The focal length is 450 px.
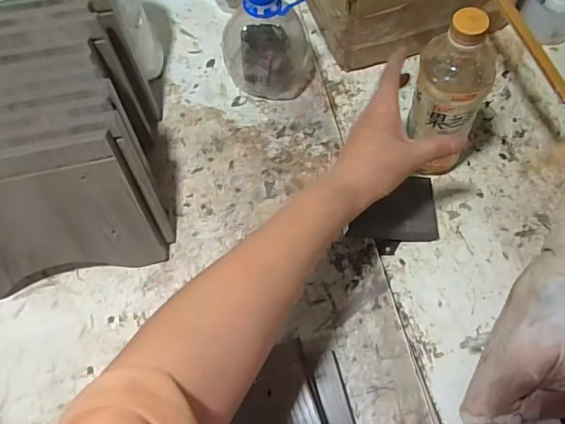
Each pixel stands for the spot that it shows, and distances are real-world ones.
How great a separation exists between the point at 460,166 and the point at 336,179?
25.8 cm

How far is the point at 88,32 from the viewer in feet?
1.474

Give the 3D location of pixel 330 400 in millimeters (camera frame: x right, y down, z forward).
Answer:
(47, 175, 413)

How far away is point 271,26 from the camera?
0.505 metres

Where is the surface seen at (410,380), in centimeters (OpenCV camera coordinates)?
(12.7, 16.4, 42.1)

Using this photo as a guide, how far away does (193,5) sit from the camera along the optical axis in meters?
0.627

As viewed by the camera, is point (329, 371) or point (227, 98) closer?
point (329, 371)

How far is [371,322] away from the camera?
0.447 m

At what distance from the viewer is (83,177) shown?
421 mm

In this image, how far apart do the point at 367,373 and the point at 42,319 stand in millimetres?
328

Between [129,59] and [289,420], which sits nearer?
[289,420]

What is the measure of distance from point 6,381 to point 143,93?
0.318 meters

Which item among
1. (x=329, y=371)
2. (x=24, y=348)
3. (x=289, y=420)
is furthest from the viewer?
(x=24, y=348)

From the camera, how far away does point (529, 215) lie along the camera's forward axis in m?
0.489

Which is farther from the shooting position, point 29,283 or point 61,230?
point 29,283

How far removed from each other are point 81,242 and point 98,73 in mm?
160

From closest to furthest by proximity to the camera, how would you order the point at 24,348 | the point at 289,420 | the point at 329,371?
the point at 289,420
the point at 329,371
the point at 24,348

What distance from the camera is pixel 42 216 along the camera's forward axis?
0.443 m

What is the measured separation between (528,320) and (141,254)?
1.197 feet

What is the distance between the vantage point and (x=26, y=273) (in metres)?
0.485

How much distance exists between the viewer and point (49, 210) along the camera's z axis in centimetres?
43.9

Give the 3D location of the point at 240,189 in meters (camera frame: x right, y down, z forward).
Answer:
(-0.044, -0.025, 0.520)

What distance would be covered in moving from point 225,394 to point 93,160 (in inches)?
9.88
